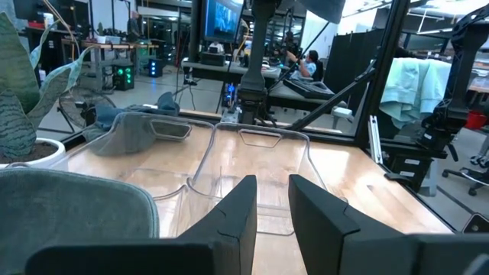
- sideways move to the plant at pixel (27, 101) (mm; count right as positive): -277
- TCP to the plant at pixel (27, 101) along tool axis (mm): 199
